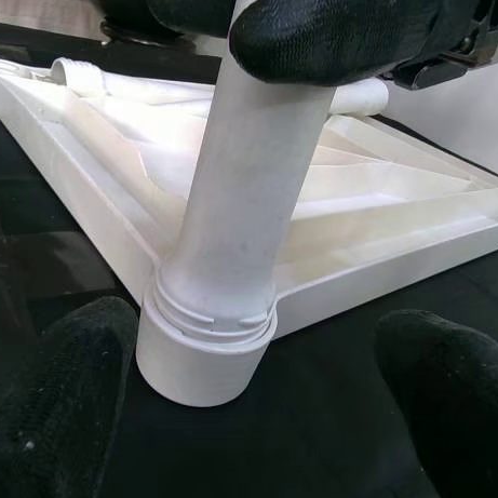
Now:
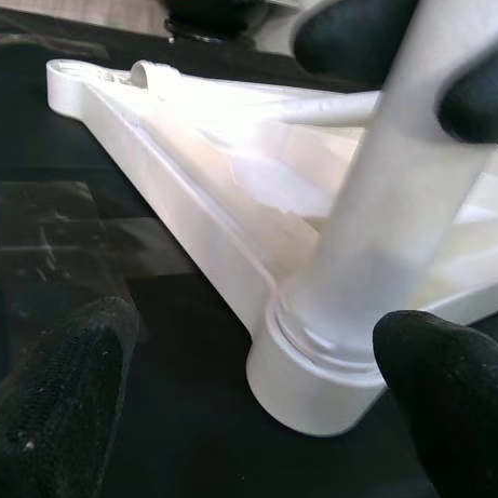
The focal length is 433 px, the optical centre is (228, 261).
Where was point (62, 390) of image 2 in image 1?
on the gripper
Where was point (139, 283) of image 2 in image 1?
[42, 304]
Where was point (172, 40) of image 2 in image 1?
[106, 43]
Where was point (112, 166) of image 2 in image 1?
[24, 176]
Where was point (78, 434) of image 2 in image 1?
on the gripper
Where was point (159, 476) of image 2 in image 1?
out of view
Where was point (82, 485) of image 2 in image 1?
on the gripper
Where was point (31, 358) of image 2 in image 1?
on the gripper
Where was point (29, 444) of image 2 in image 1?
on the gripper
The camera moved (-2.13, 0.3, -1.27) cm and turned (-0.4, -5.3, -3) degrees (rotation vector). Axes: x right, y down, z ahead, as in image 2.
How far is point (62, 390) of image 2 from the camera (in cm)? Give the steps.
Match in image 1: it moves with the camera, so can't triangulate
Estimated depth ≈ 6.5 cm
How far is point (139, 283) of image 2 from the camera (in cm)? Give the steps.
Match in image 1: (42, 304)
Lens distortion: small
With the camera's turn undone = (42, 304) rotated by (0.4, 5.3, 3) degrees = (86, 291)
Shift in x = 86 - 139 = -53 px
Pixels from centre = 86 - 228 = -142 px
Depth = (focal length × move right - pixels from centre × move ahead) / shift = (433 × (-2.13) - (-142) × (-1.27)) / (-53) = (-922.29 - 180.34) / (-53) = -1102.63 / (-53) = 20.8 cm
